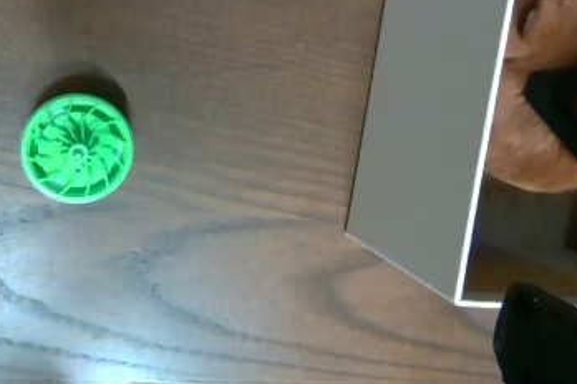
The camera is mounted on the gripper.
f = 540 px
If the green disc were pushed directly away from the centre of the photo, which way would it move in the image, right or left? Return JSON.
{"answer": "left"}
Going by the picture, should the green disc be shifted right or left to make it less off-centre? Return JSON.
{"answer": "right"}
